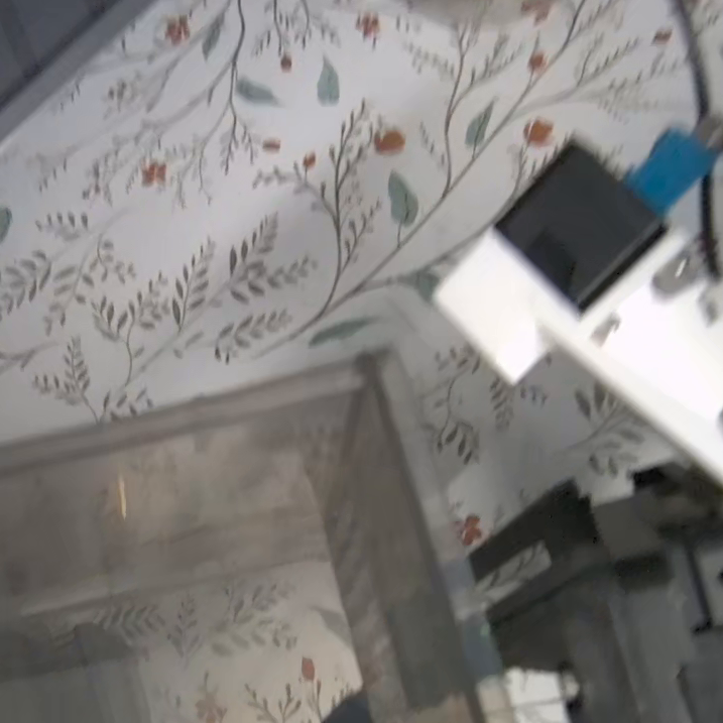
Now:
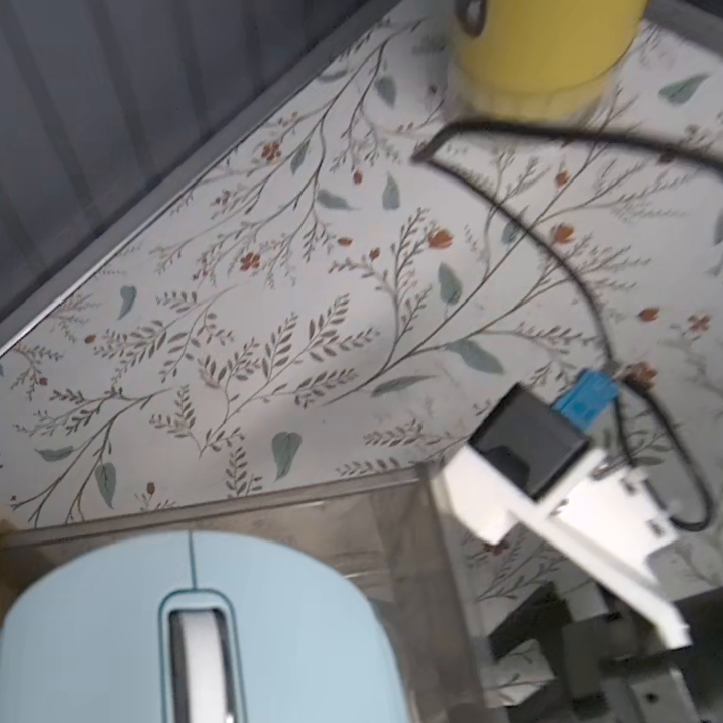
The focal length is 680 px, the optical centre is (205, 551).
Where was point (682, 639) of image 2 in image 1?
moved
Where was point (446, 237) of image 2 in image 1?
[397, 139]
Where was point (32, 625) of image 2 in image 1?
moved
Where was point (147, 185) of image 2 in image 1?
[25, 76]
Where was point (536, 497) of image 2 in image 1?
moved
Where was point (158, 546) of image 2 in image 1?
moved
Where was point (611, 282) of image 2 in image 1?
hidden
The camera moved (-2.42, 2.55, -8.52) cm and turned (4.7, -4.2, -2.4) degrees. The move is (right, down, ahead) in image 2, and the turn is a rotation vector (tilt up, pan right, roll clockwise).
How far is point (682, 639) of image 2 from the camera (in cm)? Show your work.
Same point in image 1: it moved, so can't triangulate
Estimated depth ≈ 20.7 cm
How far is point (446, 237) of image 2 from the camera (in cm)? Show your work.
Same point in image 1: (397, 139)
Lens distortion: small, but non-square pixels can throw off triangulation
Estimated depth ≈ 44.9 cm
